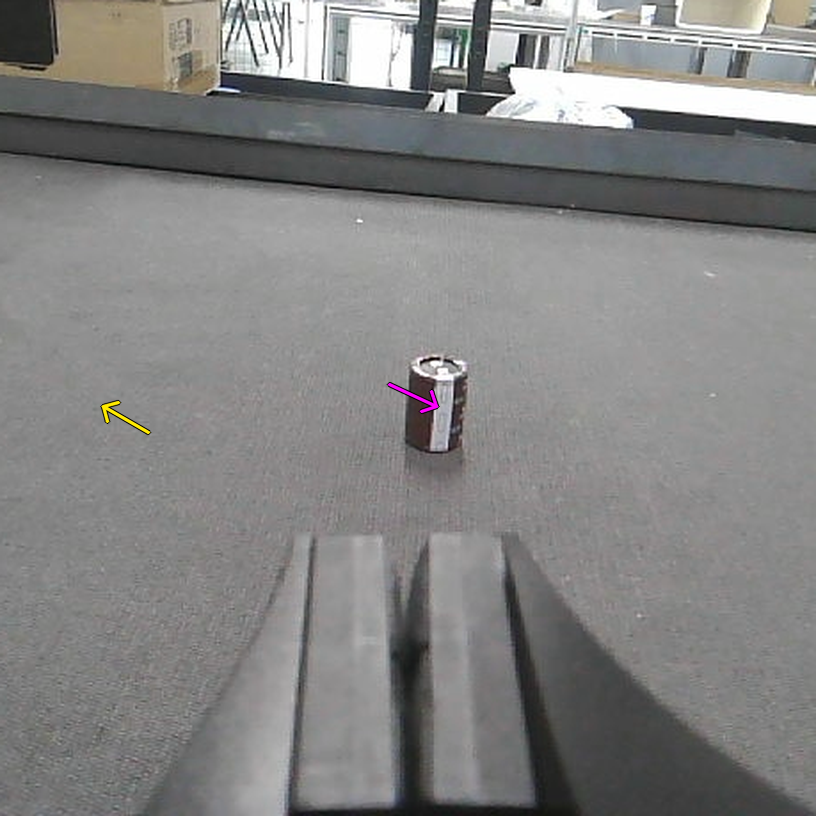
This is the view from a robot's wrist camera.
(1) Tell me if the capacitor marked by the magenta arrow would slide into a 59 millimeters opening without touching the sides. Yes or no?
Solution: Yes
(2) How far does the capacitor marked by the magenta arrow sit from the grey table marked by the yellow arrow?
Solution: Roughly 178 millimeters
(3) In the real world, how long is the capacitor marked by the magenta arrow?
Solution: Roughly 50 millimeters
